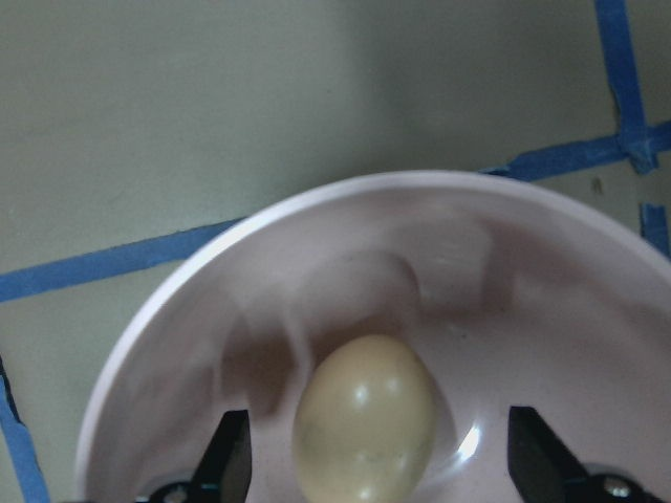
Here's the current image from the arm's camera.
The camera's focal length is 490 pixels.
If I'm the end effector, what's the offset to the egg near [364, 421] from my fingertips? A rough figure will do.
Left: 5 mm / up: 11 mm / back: 20 mm.
